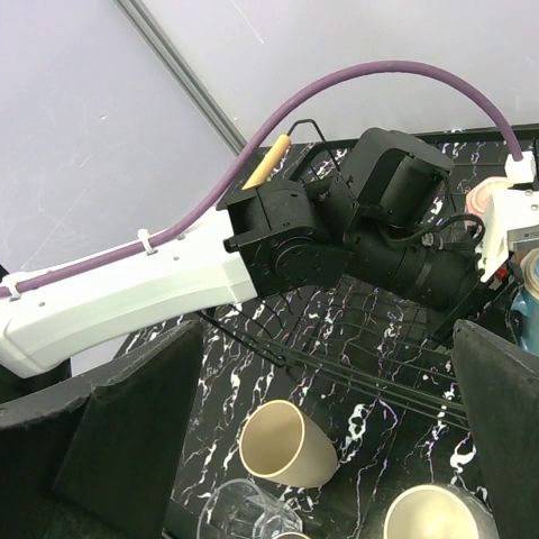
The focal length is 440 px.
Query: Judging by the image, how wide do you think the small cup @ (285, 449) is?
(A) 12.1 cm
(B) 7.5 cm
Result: B
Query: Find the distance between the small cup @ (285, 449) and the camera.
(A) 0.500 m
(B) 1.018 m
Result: A
